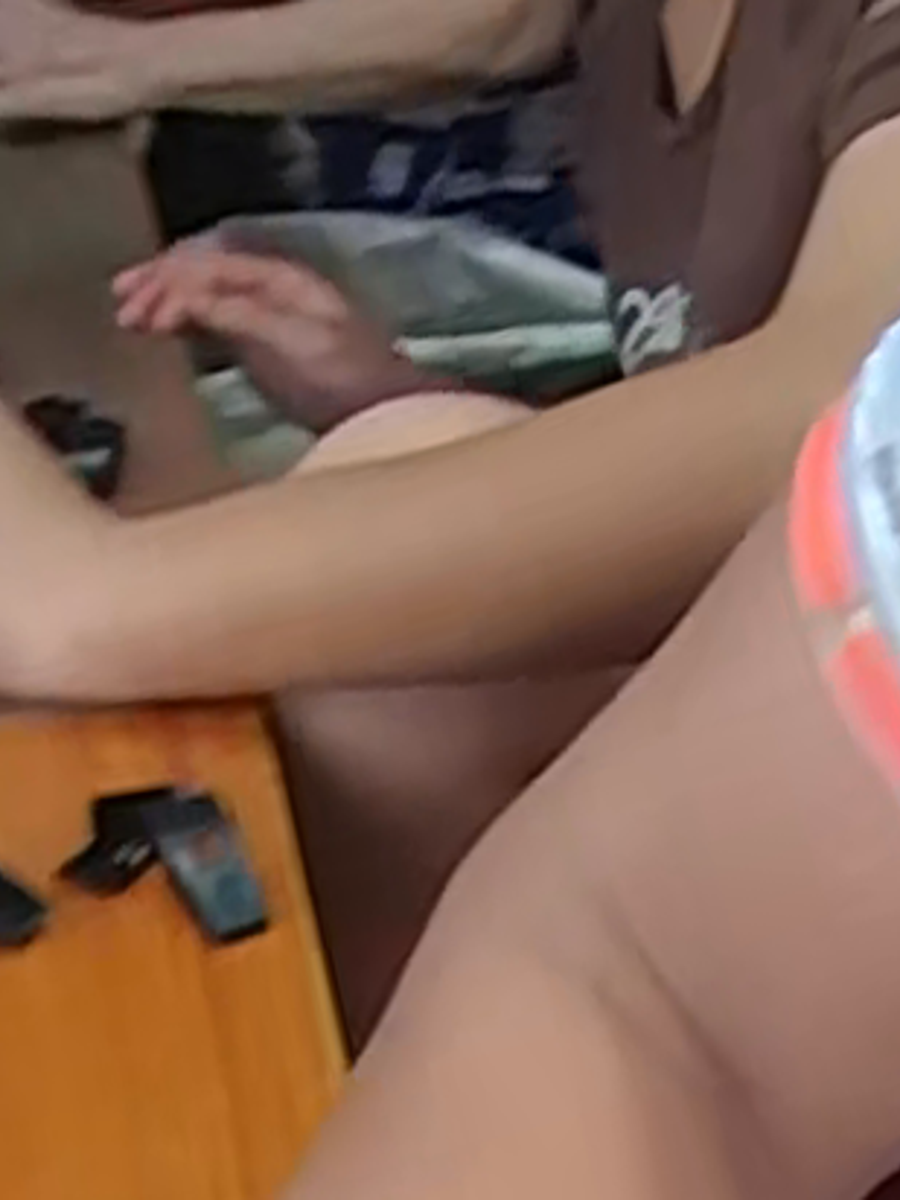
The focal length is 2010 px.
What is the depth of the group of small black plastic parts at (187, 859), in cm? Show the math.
Endpoints: (78, 851), (266, 927)
Real size ≈ 5.0 cm
Apparent size = √((266 - 78)² + (927 - 851)²) = 203 px
Depth = focal length × real size / apparent size = 2010 × 5.0 / 203 = 49.5 cm
